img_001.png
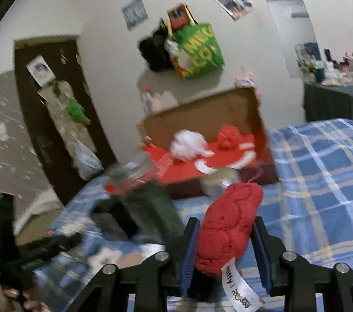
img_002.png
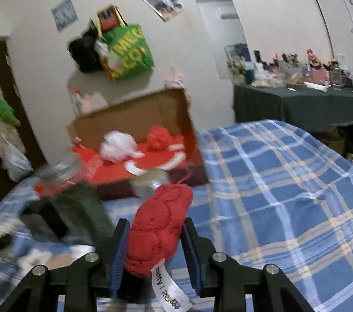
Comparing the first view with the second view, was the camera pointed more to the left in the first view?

yes

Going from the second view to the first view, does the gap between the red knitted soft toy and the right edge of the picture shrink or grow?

shrink

